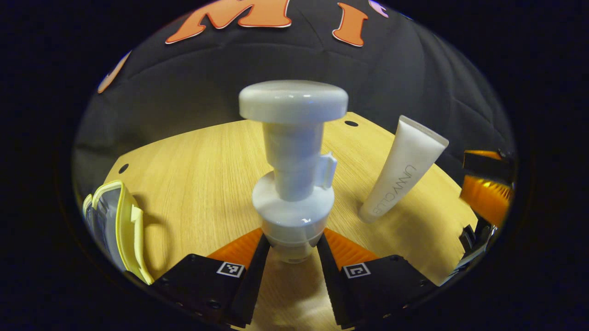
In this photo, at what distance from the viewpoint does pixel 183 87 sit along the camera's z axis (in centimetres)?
28.3

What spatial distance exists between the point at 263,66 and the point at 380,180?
0.479 meters

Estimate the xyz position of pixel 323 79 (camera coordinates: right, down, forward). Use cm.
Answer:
(11.5, -39.5, 47.6)

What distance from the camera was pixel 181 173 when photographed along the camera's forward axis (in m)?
0.257

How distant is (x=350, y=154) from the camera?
0.340 m

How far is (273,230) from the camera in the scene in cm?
8.2

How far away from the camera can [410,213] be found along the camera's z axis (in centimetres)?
19.8

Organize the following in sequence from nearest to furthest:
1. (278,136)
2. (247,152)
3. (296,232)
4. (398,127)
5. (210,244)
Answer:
(278,136)
(296,232)
(398,127)
(210,244)
(247,152)

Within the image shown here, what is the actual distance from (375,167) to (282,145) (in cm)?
31.6

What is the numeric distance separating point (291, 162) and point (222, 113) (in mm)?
489

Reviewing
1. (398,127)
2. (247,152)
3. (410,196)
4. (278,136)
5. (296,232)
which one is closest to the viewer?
(278,136)

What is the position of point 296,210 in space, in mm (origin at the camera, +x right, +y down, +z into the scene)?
(1, 27, 77)

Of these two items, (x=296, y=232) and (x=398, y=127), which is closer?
(x=296, y=232)

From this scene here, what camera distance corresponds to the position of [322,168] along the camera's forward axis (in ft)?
0.263

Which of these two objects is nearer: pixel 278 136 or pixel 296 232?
pixel 278 136

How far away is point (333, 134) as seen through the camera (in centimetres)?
42.3

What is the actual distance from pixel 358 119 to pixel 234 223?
1.961ft

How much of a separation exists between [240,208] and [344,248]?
0.556 ft

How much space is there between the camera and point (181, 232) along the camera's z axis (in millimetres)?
154

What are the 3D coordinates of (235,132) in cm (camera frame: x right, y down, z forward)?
(-17.8, -12.2, 41.0)

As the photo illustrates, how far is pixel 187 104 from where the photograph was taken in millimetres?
334

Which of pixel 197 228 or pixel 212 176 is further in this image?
pixel 212 176

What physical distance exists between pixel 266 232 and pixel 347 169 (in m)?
0.245
